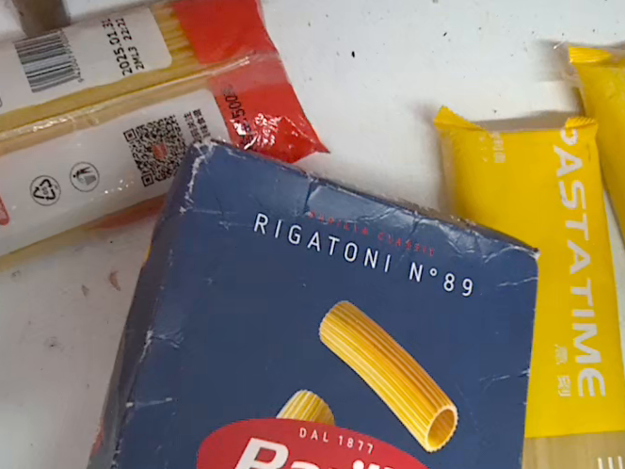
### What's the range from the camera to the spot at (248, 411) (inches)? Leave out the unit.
8.1

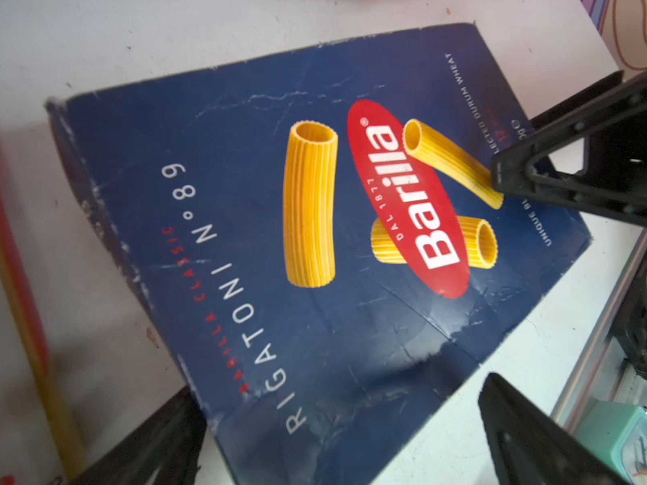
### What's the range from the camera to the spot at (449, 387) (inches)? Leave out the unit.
3.9

